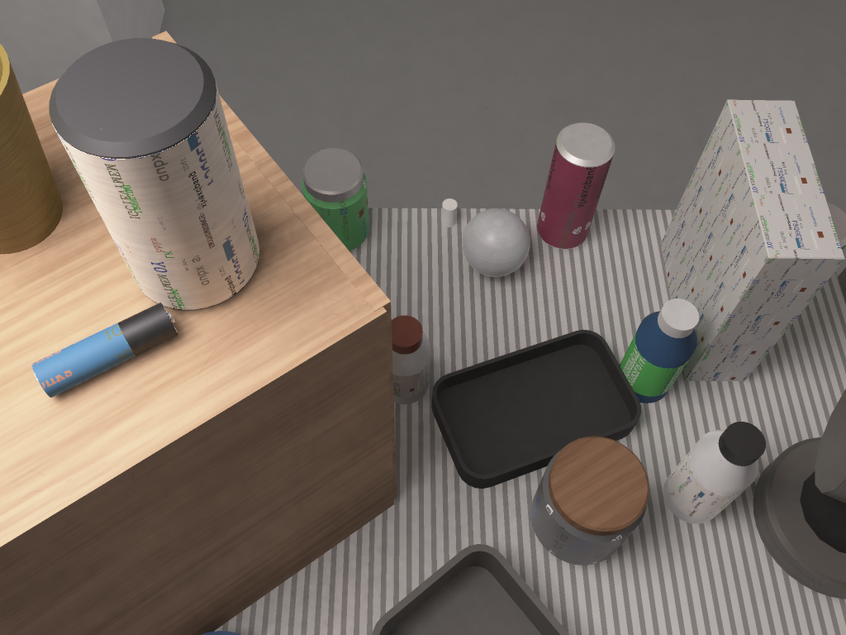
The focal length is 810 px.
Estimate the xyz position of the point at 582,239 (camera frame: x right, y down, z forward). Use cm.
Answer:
(16.1, -7.9, 81.9)

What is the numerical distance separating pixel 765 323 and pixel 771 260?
0.316ft

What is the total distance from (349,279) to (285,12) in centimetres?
174.3

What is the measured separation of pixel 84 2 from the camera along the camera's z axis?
1.541 metres

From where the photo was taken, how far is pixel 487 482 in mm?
686

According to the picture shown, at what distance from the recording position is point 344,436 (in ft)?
1.652

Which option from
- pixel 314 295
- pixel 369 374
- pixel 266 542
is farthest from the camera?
pixel 266 542

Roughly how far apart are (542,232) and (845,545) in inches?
15.26

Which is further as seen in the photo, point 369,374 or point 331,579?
point 331,579

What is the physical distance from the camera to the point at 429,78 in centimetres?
187.3

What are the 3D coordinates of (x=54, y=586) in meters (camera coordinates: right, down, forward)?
(-0.187, 0.137, 0.410)

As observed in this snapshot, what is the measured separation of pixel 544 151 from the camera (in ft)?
5.791

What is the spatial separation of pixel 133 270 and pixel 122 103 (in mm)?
97

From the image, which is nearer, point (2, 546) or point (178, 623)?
point (2, 546)

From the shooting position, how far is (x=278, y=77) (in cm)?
186.6

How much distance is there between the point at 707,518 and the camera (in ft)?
2.215

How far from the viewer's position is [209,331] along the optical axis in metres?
0.406
